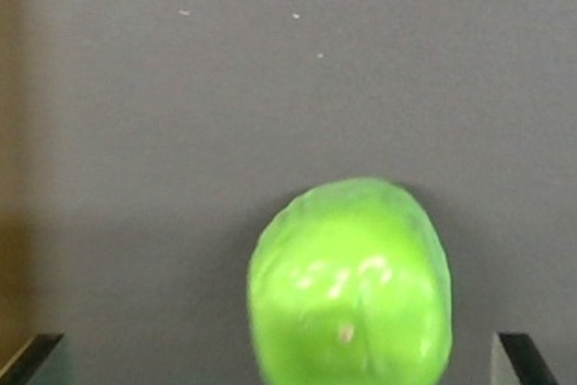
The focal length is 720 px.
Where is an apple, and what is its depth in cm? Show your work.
Position in the image: (348, 298)
Opposite edges: (248, 302), (452, 302)
Apparent span = 452 − 248 = 204 px
Real span ≈ 6.1 cm
Distance = focal length × real span / apparent span = 720 × 6.1 / 204 = 21.5 cm
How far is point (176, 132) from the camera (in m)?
0.274
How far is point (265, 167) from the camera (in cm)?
27.2
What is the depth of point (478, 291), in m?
0.269
